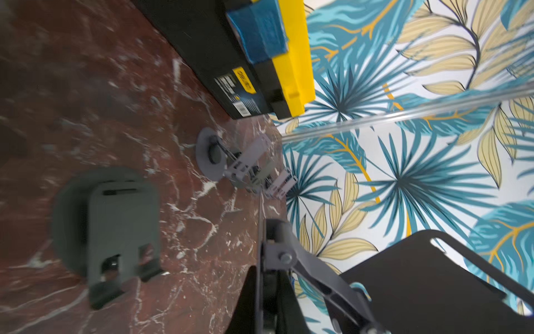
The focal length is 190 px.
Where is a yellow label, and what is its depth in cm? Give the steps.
Position in the image: (240, 72)
Edges: (237, 67), (252, 93)
Size in the image = sqrt((252 - 237)**2 + (93 - 67)**2) = 30 px
Actual size ~ 5.0 cm
Depth = focal length * actual size / size in the image = 190 * 5.0 / 30 = 31.7 cm
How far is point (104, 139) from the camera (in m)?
0.166
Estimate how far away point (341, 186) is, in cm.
81.0
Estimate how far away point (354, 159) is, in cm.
81.9
